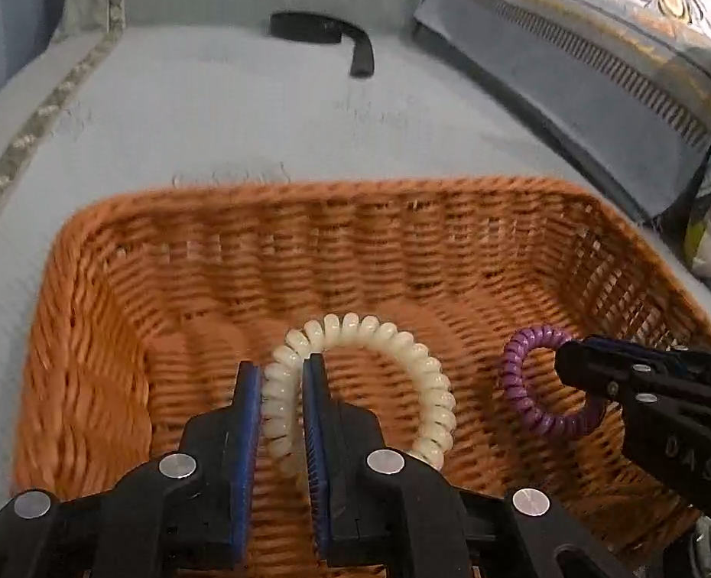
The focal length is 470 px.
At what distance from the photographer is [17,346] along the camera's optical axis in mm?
185

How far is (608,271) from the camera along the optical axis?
0.244m

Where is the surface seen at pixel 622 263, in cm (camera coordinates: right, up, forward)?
(15.2, 1.2, 23.5)

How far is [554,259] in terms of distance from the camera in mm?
269

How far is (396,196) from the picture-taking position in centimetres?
22.2

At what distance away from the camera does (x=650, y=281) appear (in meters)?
0.219

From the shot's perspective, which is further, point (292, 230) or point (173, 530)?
point (292, 230)

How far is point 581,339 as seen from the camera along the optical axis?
0.245 m

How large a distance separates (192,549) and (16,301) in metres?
0.211

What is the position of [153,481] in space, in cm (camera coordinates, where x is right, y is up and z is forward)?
(-3.4, -3.4, 7.2)

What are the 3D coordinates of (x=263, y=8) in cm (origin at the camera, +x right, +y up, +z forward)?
(-16.6, 55.4, 79.7)

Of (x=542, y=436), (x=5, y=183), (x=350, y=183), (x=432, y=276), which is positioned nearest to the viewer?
(x=542, y=436)

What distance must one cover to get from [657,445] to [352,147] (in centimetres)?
34.9

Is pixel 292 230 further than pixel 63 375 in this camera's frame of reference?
Yes

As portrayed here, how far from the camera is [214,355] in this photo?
0.196 m

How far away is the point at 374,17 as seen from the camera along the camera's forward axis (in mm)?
865

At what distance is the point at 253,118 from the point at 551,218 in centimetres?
29.1

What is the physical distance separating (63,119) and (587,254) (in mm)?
466

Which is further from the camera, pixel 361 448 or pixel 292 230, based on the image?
pixel 292 230

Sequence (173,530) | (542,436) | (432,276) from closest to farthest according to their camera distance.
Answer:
1. (173,530)
2. (542,436)
3. (432,276)

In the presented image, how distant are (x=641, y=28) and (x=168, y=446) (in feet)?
2.182

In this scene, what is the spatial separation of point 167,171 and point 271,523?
26.8 cm

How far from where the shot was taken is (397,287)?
239 mm
